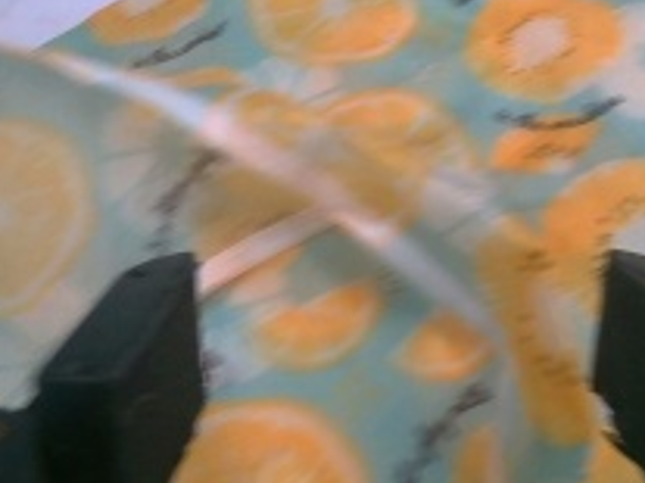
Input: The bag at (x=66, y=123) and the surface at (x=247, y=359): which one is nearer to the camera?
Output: the surface at (x=247, y=359)
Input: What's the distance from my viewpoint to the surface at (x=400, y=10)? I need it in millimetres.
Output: approximately 220 mm
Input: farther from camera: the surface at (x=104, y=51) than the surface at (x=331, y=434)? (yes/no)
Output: yes
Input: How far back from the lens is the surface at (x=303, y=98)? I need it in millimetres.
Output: approximately 208 mm
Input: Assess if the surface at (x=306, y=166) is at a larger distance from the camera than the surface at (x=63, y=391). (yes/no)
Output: yes
